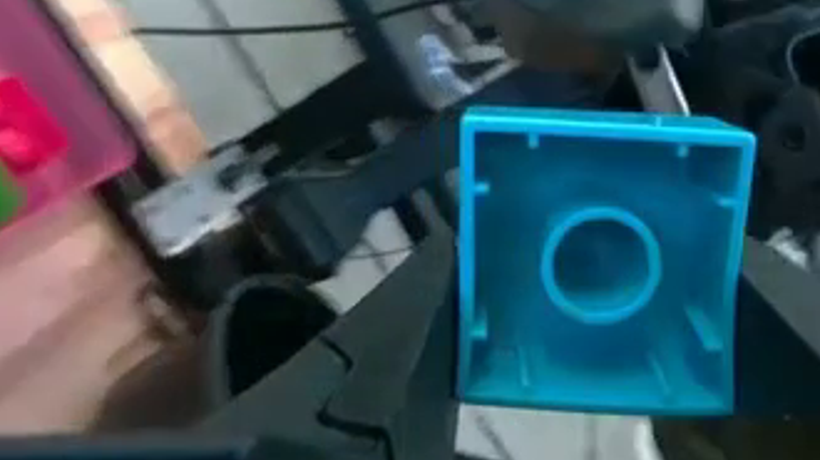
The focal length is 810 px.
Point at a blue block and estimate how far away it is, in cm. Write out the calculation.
Position in the image: (605, 262)
Opposite edges: (593, 412), (608, 114)
Apparent size = √((608 - 593)² + (412 - 114)²) = 298 px
Physical size ≈ 3.4 cm
Depth = focal length × physical size / apparent size = 810 × 3.4 / 298 = 9.2 cm
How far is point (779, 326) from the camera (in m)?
0.078
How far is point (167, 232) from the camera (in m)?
0.641
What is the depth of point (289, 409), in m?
0.061
